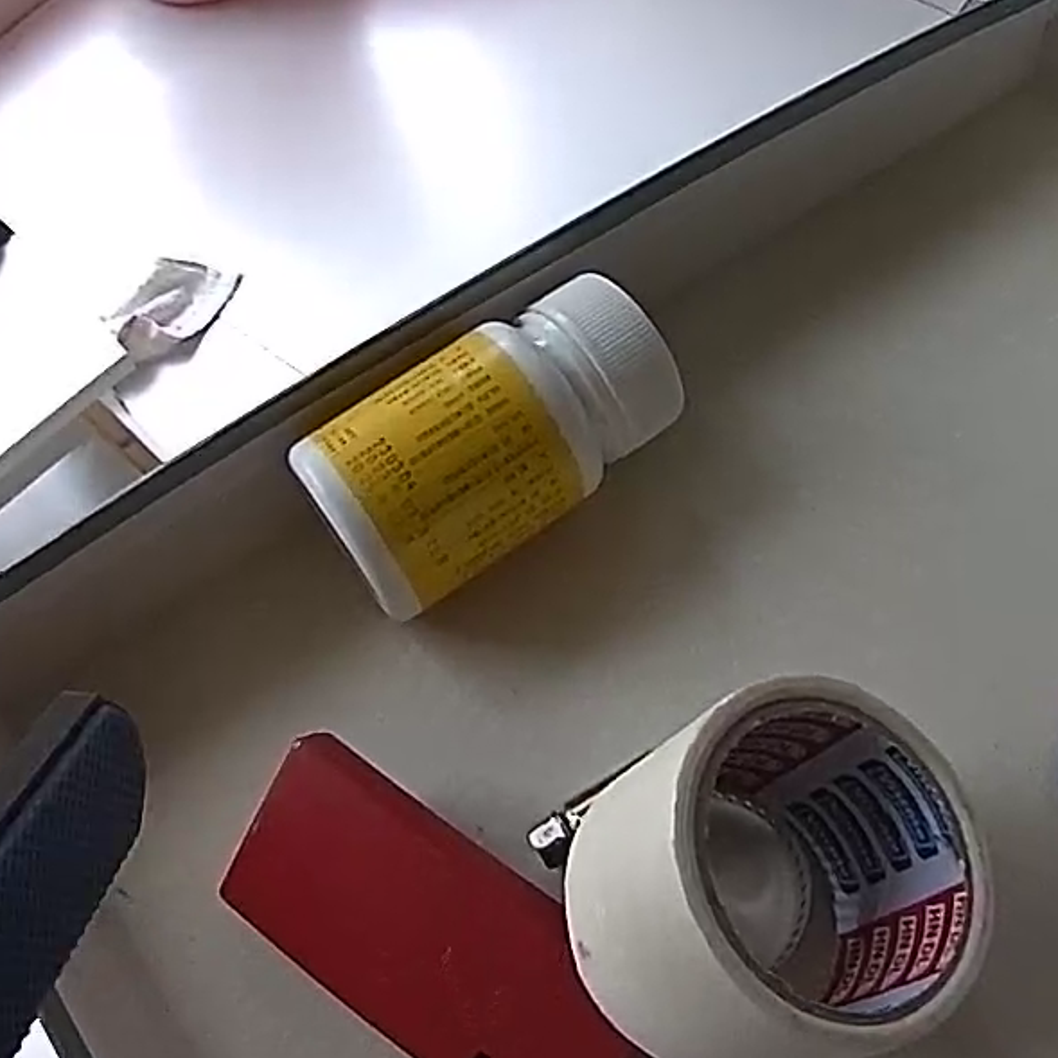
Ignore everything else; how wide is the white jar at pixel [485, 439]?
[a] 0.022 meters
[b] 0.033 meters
[b]
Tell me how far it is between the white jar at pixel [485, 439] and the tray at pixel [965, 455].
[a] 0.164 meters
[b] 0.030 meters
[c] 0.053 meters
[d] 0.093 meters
[d]
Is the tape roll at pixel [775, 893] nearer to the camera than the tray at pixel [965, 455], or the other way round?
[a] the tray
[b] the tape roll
[b]
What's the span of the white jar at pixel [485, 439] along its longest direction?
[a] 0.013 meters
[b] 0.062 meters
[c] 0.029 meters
[b]
